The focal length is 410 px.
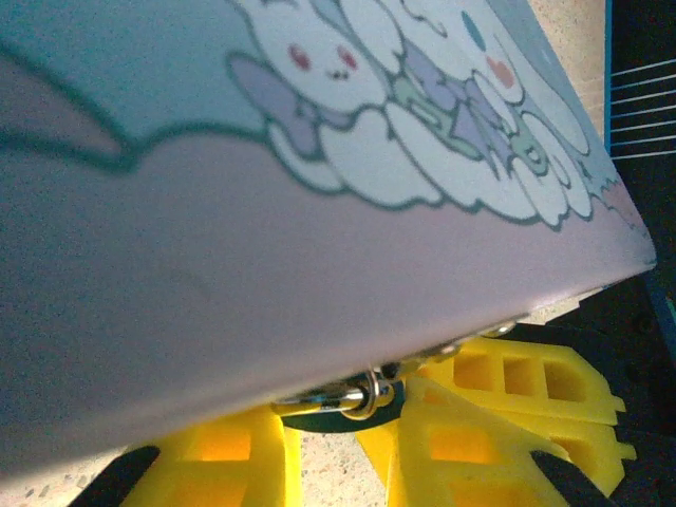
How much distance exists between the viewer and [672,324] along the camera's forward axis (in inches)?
4.65

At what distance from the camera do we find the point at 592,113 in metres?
0.464

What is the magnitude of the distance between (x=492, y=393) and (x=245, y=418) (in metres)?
0.065

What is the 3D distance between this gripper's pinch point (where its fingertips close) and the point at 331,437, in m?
0.110

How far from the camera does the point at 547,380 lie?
113mm

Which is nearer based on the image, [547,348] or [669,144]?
[547,348]

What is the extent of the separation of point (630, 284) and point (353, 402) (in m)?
0.105

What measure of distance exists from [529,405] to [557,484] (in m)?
0.053

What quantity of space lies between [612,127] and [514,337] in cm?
57.8

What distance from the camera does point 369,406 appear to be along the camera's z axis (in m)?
0.078

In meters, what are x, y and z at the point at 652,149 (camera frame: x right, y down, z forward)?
(0.405, -0.133, 0.524)

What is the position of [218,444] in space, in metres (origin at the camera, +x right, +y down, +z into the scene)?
(-0.019, 0.031, 0.066)

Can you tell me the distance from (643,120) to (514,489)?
0.637 metres

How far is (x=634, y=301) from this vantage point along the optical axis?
12.6cm

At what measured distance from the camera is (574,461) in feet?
0.325

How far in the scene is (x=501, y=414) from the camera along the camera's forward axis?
10.2cm

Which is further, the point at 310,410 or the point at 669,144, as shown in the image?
the point at 669,144

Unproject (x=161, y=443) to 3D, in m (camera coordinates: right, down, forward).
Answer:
(-0.028, 0.030, 0.064)

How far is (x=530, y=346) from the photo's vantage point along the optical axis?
11.2 cm

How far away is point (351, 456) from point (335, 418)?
0.135 metres

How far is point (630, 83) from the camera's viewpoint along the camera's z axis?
0.533 m

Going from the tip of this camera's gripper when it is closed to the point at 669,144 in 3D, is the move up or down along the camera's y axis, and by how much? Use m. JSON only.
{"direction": "up", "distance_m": 0.171}

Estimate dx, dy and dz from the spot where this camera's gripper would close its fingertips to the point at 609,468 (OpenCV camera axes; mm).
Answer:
(62, 16, 2)

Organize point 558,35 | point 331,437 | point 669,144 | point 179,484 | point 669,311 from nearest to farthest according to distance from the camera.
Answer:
point 179,484 → point 669,311 → point 331,437 → point 558,35 → point 669,144

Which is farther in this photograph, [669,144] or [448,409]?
[669,144]

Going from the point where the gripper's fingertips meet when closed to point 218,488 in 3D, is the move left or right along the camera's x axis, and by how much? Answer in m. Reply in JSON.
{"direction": "left", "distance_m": 0.018}

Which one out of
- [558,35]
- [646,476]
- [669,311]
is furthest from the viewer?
[558,35]
